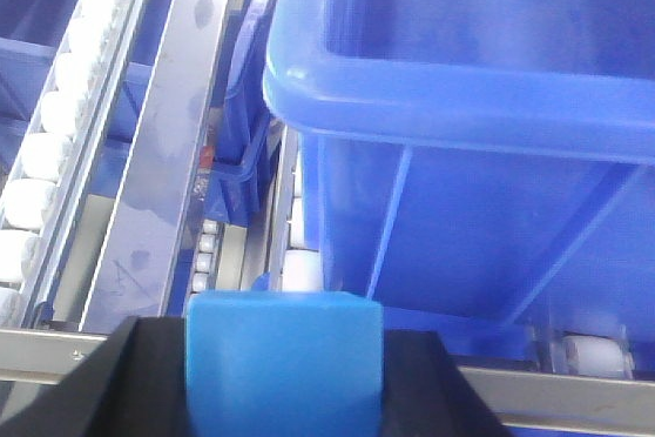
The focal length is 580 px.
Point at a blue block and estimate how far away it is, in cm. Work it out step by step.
Pixel: (283, 367)
Opposite edges: (188, 397), (379, 397)
Apparent span = 379 - 188 = 191 px
Real span ≈ 3.3 cm
Distance = focal length · real span / apparent span = 580 · 3.3 / 191 = 10.0 cm
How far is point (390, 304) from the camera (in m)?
0.318
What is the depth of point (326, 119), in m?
0.163
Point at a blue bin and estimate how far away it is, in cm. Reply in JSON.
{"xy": [473, 121], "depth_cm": 15.7}
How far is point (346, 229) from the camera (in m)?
0.245
